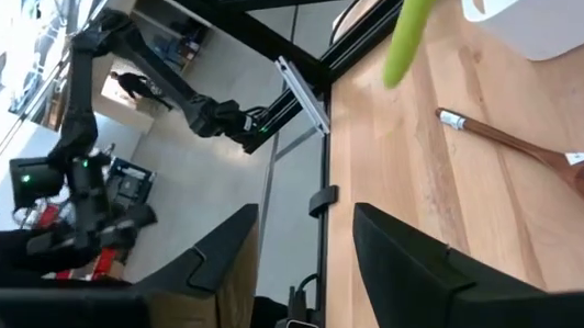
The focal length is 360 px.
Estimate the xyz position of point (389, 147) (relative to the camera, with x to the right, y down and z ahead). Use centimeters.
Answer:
(11.9, -2.0, 44.8)

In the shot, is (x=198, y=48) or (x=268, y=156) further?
(x=198, y=48)

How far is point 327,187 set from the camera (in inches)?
20.06

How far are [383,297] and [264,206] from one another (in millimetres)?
2386

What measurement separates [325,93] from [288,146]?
192.5 centimetres

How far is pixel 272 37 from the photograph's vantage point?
577mm

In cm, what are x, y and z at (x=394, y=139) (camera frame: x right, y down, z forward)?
(12.5, -3.0, 44.4)

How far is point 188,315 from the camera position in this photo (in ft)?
0.145

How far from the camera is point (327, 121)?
594 mm

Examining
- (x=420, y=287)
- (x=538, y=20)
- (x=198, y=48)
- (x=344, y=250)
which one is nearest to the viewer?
(x=420, y=287)

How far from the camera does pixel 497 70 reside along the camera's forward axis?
360 mm

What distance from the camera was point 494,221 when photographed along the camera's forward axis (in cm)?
30.3

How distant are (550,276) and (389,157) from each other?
212mm

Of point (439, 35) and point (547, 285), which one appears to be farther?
point (439, 35)

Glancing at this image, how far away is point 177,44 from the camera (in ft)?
17.279

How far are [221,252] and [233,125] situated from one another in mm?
719

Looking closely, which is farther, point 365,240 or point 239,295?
point 365,240

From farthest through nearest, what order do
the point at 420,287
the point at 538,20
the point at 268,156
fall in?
the point at 268,156 > the point at 538,20 > the point at 420,287

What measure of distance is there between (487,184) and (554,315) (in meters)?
0.312

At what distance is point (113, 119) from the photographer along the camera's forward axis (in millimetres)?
4856

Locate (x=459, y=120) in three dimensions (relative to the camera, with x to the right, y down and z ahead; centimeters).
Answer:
(16.7, -4.4, 36.6)

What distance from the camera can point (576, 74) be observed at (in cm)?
29.6

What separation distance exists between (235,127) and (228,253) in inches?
28.46
